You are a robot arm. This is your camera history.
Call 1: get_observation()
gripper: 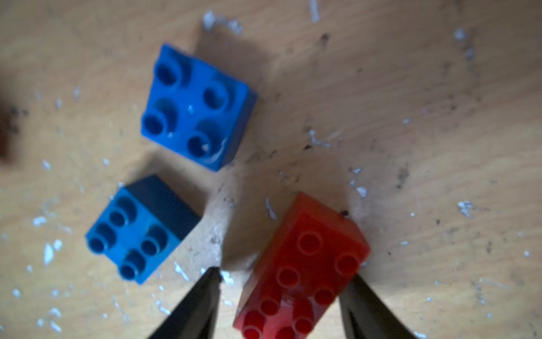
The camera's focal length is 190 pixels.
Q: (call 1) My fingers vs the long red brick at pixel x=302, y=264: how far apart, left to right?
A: Probably 1.1 cm right.
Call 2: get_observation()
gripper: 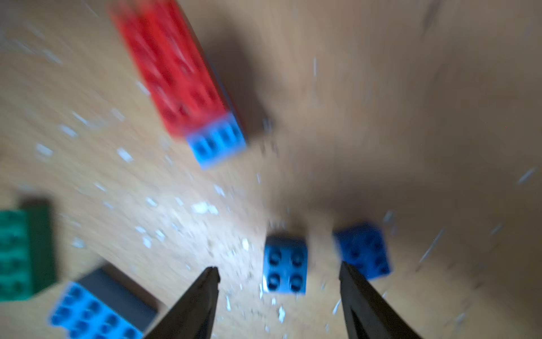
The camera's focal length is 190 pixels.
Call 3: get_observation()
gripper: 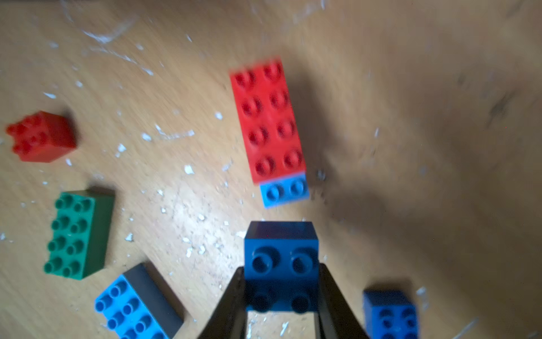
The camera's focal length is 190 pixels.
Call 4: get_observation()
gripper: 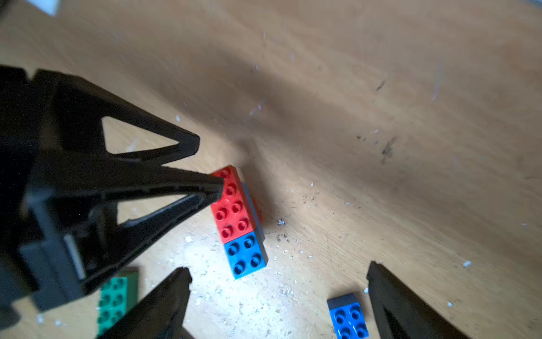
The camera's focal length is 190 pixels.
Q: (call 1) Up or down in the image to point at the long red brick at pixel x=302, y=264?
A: Up, in the camera frame.
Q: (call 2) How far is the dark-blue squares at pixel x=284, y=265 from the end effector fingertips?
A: It's 4.3 cm.
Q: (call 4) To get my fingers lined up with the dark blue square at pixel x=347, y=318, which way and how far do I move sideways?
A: About 7.4 cm right, I think.
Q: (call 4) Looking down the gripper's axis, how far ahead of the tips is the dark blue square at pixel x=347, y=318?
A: Something like 4.6 cm.
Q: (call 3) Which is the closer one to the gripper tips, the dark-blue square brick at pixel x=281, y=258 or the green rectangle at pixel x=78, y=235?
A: The dark-blue square brick is closer.
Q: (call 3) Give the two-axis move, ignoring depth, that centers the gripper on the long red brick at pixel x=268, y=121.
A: Move 0.3 cm left and 6.2 cm up.
